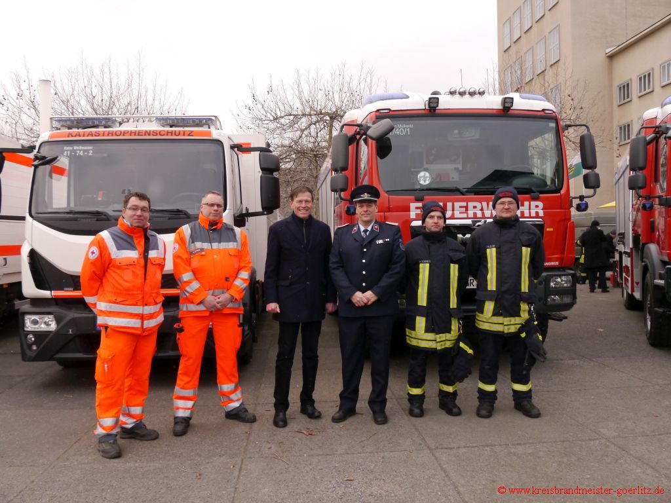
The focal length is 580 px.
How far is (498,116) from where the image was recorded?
6262 millimetres

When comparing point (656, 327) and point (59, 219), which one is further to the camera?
point (656, 327)

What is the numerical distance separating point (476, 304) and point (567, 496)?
7.75 feet

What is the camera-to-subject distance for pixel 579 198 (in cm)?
637

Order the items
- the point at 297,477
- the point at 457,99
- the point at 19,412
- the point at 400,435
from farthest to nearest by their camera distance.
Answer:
the point at 457,99, the point at 19,412, the point at 400,435, the point at 297,477

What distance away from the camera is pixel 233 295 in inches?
180

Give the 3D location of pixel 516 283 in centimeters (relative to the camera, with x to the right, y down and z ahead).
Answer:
(147, 26, 474)

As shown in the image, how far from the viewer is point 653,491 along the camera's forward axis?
11.0 ft

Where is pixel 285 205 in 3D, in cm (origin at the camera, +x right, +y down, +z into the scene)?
(-276, -251, 3198)

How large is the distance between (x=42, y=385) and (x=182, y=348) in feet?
7.94

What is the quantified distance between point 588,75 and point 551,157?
82.5ft

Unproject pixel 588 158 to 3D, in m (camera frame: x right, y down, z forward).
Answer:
(2.74, -1.00, 6.28)

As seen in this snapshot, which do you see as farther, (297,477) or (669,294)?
(669,294)

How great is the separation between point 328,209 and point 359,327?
5343 mm

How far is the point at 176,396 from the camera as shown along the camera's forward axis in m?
4.59

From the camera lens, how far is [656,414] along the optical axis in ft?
15.5

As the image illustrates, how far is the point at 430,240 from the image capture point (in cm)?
478

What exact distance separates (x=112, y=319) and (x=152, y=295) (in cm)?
33

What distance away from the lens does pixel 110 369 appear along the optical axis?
4137 mm

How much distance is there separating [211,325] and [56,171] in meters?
2.20

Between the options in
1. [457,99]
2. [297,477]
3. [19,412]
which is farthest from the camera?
[457,99]

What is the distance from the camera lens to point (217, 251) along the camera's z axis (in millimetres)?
4625

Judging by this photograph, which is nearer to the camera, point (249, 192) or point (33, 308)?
point (33, 308)
